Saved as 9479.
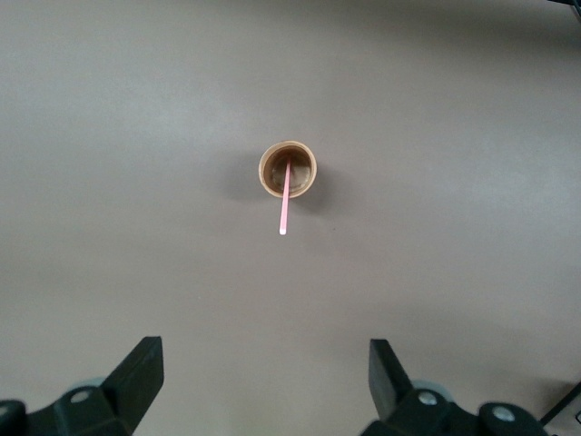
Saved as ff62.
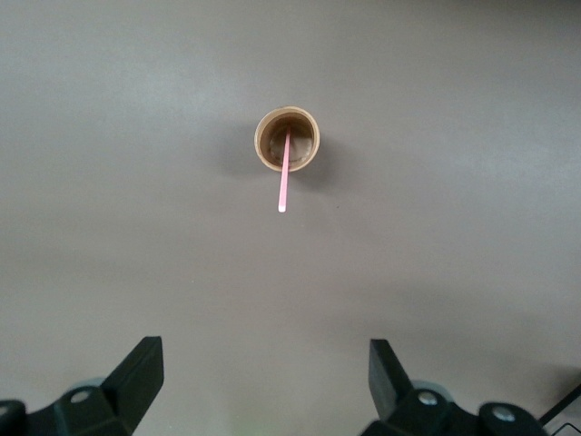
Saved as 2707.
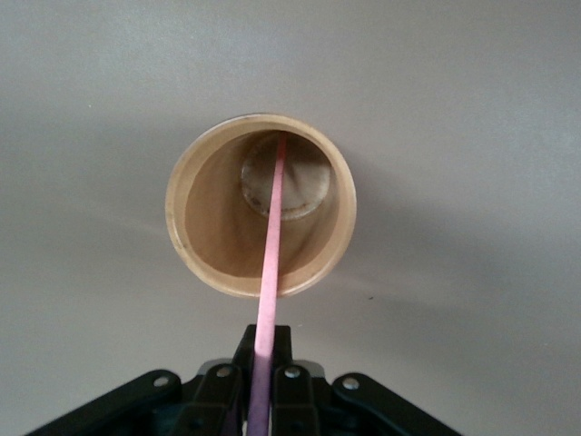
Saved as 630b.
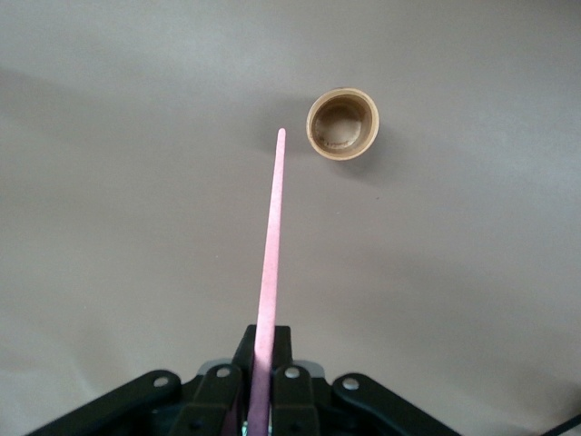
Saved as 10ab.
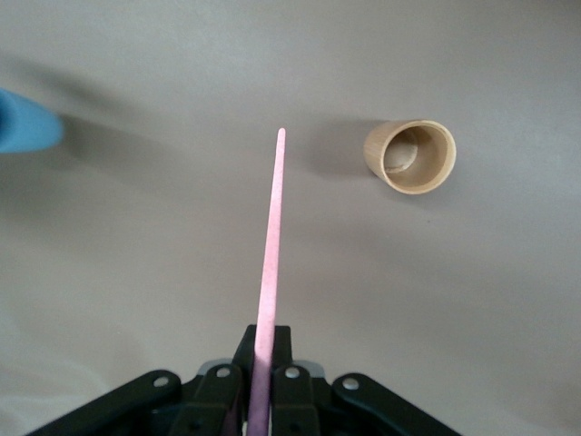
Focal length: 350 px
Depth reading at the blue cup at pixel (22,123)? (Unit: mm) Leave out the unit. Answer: 409
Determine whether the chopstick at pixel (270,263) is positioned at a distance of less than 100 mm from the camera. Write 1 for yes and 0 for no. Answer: 0
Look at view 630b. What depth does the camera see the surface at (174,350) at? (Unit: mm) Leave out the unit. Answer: 635
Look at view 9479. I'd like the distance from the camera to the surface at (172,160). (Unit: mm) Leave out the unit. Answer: 628
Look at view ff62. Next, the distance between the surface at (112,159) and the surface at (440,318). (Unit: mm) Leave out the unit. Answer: 614
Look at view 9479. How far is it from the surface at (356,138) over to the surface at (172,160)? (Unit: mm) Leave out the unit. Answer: 328
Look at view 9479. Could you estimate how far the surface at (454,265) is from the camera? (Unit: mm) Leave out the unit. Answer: 627
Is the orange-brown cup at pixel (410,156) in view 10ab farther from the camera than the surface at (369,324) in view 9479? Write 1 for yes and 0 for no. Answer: 0
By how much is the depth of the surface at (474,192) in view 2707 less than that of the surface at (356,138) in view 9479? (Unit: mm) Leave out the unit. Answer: 347
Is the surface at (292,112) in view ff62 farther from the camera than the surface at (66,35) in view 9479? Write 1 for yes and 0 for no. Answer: 0
